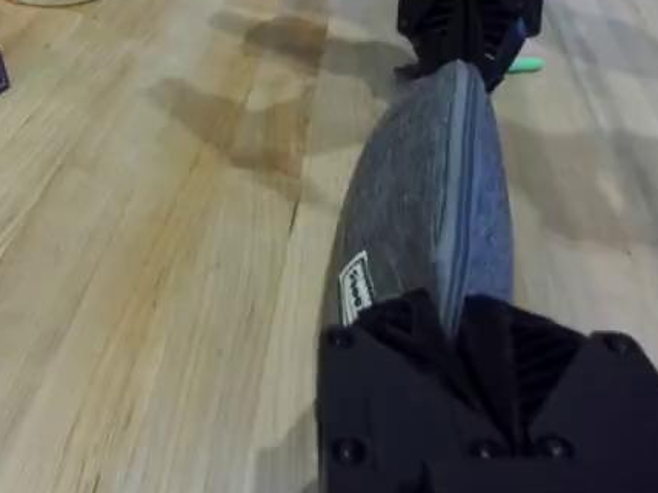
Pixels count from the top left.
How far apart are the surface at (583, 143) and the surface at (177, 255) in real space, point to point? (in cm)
31.6
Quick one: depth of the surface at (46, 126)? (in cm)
33.7
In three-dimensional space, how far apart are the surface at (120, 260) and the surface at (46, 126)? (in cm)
11.8
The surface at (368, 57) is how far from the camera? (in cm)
46.2
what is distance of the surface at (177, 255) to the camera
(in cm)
28.9
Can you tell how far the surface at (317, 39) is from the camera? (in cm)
46.7
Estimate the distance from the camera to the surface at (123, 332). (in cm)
25.3
